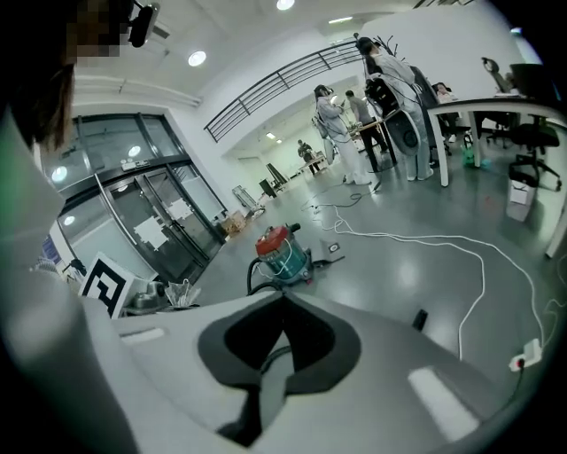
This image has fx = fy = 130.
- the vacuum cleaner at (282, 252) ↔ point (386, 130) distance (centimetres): 249
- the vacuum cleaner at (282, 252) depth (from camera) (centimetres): 89
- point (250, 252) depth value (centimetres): 204
